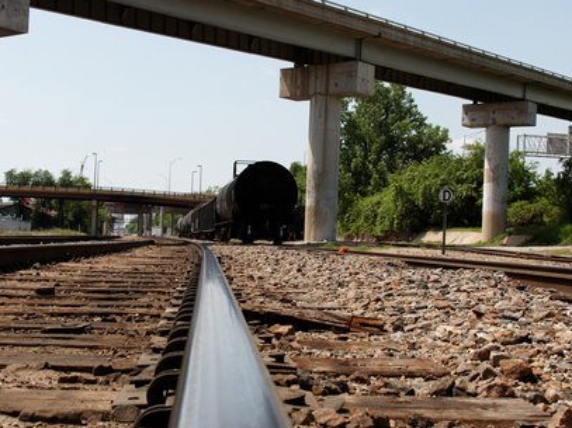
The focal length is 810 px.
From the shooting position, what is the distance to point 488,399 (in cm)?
320

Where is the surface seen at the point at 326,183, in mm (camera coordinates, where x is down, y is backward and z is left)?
(-1357, -35321, -1676)

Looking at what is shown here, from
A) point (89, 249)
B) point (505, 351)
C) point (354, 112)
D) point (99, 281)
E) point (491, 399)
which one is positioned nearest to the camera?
point (491, 399)

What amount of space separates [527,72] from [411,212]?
12.4 metres

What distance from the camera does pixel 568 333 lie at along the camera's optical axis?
5.39m

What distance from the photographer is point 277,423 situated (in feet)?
3.31

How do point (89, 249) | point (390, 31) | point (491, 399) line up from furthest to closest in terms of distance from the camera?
point (390, 31)
point (89, 249)
point (491, 399)

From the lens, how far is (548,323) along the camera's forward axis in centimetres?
592

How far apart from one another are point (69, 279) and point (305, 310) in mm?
3111

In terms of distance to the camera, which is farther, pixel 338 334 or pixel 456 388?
pixel 338 334

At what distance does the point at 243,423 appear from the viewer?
99 cm

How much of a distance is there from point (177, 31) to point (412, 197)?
23.0 meters

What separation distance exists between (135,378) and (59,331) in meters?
1.44

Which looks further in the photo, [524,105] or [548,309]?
[524,105]

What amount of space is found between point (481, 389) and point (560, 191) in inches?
1721

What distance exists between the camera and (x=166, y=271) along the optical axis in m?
10.2

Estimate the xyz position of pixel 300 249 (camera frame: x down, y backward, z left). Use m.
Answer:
(0.99, -23.28, -0.35)

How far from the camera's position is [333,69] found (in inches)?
1390

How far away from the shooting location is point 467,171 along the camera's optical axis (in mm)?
48834

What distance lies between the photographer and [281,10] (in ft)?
103

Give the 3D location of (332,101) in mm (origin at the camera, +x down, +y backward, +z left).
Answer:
(-4950, -35789, -1948)

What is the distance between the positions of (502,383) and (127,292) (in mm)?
4056

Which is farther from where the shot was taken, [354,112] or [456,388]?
[354,112]
